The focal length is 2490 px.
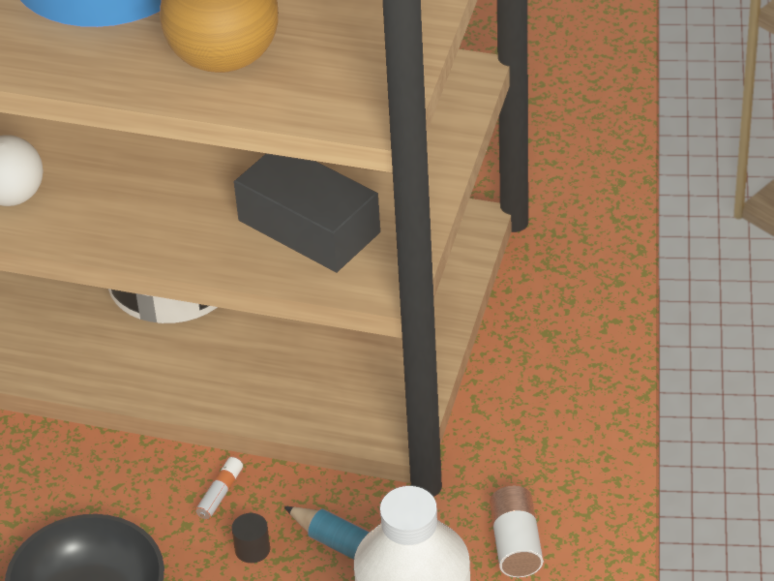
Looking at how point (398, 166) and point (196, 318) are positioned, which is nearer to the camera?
point (398, 166)

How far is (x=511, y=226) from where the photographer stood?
5.524ft

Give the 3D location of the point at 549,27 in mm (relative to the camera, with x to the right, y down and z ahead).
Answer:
(119, -194, 1835)

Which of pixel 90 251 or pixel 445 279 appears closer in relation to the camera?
pixel 90 251

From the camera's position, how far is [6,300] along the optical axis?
164.1cm

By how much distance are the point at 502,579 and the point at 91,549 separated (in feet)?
0.81

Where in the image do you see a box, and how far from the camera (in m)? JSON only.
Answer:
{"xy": [308, 208], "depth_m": 1.450}

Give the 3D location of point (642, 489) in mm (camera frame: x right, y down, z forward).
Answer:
(157, 122, 1527)

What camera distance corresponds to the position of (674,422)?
2.74m

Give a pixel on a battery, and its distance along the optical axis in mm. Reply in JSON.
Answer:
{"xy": [219, 488], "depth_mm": 1529}

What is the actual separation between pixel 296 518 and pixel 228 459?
66 mm

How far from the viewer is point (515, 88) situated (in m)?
1.59

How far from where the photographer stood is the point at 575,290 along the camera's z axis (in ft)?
5.40

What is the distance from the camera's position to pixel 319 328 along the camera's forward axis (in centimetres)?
161.1

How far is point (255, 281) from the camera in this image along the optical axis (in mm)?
1459

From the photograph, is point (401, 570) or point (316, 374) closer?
point (401, 570)

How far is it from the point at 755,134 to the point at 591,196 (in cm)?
139.3

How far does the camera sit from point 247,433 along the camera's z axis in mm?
1551

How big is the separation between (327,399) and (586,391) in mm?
165
